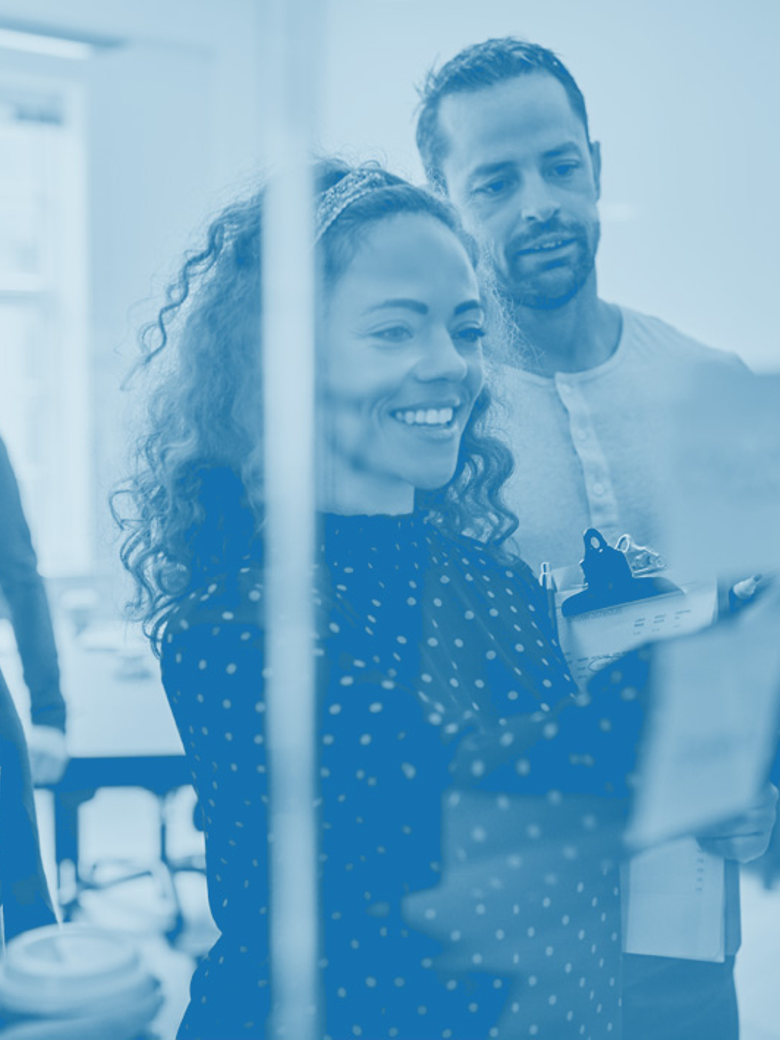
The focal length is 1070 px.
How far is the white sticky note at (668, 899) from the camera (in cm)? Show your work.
Edge pixels: (680, 839), (680, 959)
True size ≈ 9.7 cm
Size in pixels = 959 - 839 = 120 px
Depth = focal length · true size / size in pixels = 1070 · 9.7 / 120 = 86.5 cm
